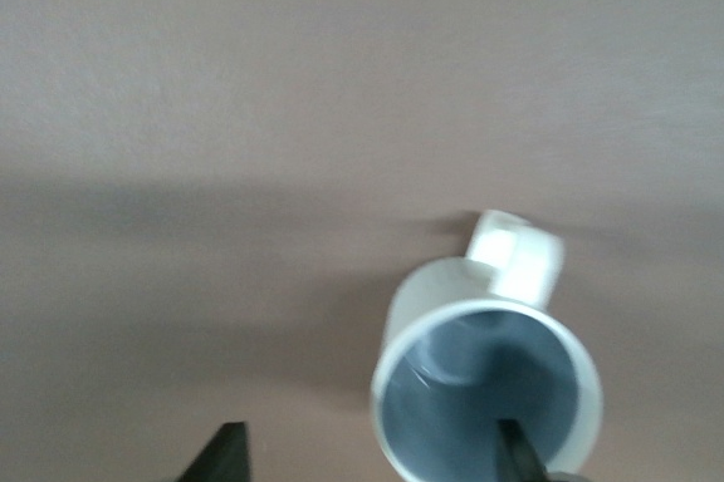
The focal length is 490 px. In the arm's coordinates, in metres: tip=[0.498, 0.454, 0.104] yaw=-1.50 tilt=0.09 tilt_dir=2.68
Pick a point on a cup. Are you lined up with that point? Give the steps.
Cup: at (475, 354)
Where the gripper would land: (375, 421)
Gap right in the picture ≈ 0.045 m
Gap up in the picture ≈ -0.011 m (as if seen from straight overhead; perspective puts the point's pixel above the landing spot)
Picture right, in the arm's axes = (cos(yaw), sin(yaw)) = (cos(-1.50), sin(-1.50)) = (0.071, -0.997)
Picture up, in the arm's axes = (-sin(yaw), cos(yaw)) = (0.997, 0.071)
Move = gap right × picture right + gap up × picture up = 0.045 × (0.071, -0.997) + (-0.011) × (0.997, 0.071) = (-0.008, -0.046) m
New position = tip + move = (0.498, 0.454) + (-0.008, -0.046) = (0.490, 0.408) m
Length of the move = √((-0.008)² + (-0.046)²) = 0.047 m
Lined up (within 0.02 m)? 0.047 ≥ 0.02, so no
